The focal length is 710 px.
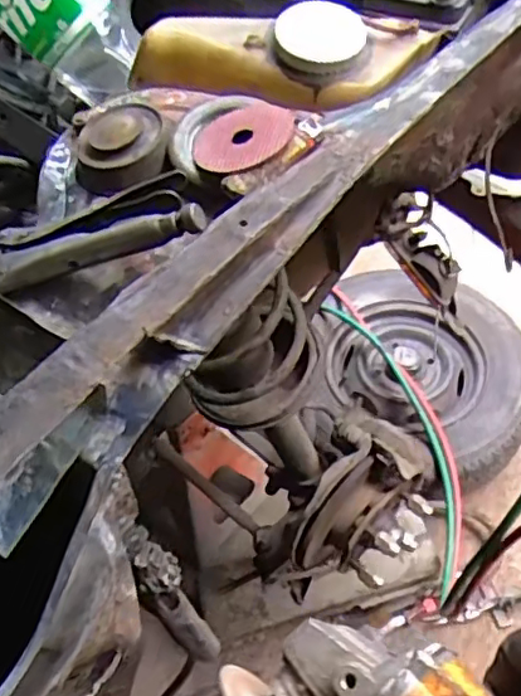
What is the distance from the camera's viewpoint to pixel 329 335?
4.944 ft

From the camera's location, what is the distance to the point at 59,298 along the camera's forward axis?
0.476 metres

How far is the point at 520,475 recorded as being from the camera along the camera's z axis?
1.483m

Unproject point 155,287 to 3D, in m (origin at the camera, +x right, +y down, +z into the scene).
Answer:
(-0.059, -0.034, 0.403)

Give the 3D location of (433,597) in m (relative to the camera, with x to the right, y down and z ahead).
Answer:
(0.319, 0.460, 1.288)

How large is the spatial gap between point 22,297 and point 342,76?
0.288 m

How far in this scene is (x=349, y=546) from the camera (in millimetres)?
904

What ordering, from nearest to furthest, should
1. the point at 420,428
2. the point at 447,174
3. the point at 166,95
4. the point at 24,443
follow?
the point at 24,443 → the point at 166,95 → the point at 447,174 → the point at 420,428

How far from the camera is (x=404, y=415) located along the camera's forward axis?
1.386m

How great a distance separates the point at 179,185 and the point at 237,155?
0.142 feet

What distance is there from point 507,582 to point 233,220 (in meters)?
1.145

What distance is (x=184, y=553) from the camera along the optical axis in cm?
145.2

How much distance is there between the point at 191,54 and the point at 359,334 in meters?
0.991

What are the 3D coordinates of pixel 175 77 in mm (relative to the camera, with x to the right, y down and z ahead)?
(-69, -220, 580)

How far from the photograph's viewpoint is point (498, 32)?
55.2cm

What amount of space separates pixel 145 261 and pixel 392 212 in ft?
2.223

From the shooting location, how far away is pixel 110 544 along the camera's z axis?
445 millimetres

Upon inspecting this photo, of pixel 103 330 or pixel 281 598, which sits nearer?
pixel 103 330

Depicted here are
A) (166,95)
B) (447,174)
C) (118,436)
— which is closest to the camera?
(118,436)

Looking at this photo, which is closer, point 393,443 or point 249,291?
point 249,291

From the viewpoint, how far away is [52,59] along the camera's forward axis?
2.316 feet

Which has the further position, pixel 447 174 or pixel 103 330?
pixel 447 174

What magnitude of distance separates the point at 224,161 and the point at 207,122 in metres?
0.058
